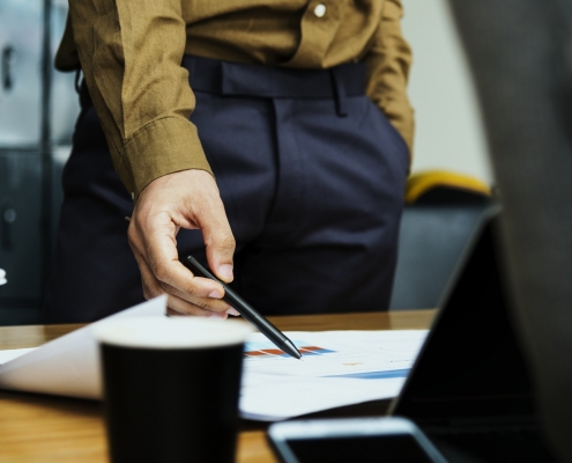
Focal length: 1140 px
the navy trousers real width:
1.0 feet
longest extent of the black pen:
0.4 feet
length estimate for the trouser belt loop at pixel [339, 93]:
0.2 feet
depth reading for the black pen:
3.2 feet
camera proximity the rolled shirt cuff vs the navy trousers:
the rolled shirt cuff
